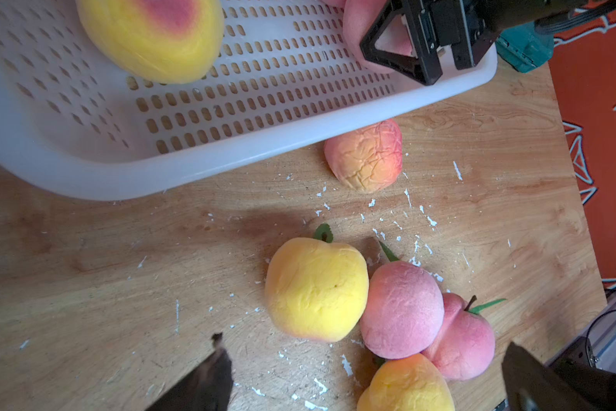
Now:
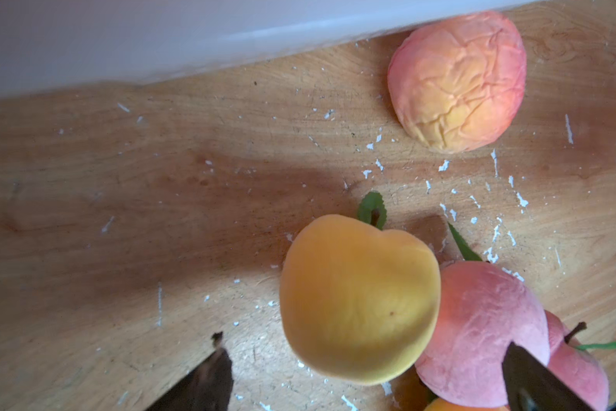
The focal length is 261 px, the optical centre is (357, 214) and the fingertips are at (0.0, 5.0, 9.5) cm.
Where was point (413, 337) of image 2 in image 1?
[350, 302]
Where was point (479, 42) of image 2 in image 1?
[370, 131]
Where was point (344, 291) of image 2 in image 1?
[306, 276]
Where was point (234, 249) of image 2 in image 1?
[229, 272]
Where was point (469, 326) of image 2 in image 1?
[389, 298]
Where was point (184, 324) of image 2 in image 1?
[195, 330]
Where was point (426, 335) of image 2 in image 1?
[359, 302]
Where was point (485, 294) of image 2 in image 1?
[397, 277]
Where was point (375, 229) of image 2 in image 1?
[322, 242]
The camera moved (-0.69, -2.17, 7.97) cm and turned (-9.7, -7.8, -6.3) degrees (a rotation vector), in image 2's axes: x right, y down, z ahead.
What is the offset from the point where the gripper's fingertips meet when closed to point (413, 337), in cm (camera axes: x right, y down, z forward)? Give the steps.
Match in image 1: (350, 302)
Lens distortion: small
Corrected for the turn = (350, 302) rotated by (9.7, 7.8, 6.3) degrees = (378, 256)
Parallax in y = 256 - 337 = -81 px
Pixels from centre = 256 - 214 = 42 px
Depth = (focal length * move down - pixels from centre * move ahead) / parallax = (261 * (-2.17) - 42 * 7.97) / (-81) = (-566.37 - 334.74) / (-81) = -901.11 / (-81) = 11.1 cm
Right of the camera ≈ 2.4 cm
Down from the camera ≈ 4.9 cm
Offset = (right, down, depth) - fingertips = (2.4, 4.9, 11.1) - (0.0, 5.0, 9.5) = (2.4, -0.1, 1.6) cm
Between the fingers? maybe
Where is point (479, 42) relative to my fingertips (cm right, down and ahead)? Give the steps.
Match in image 1: (370, 131)
Lens distortion: small
Corrected for the turn = (370, 131) rotated by (9.7, 7.8, 6.3) degrees = (421, 81)
Parallax in x = 421 - 479 = -58 px
Pixels from centre = 421 - 357 = 64 px
Depth = (focal length * move right - pixels from centre * move ahead) / parallax = (261 * (-0.69) - 64 * 7.97) / (-58) = (-180.09 - 510.08) / (-58) = -690.17 / (-58) = 11.9 cm
Right of the camera ≈ 5.6 cm
Down from the camera ≈ -7.3 cm
Offset = (right, down, depth) - fingertips = (5.6, -7.3, 11.9) - (0.0, 5.0, 9.5) = (5.6, -12.3, 2.4) cm
Between the fingers? no
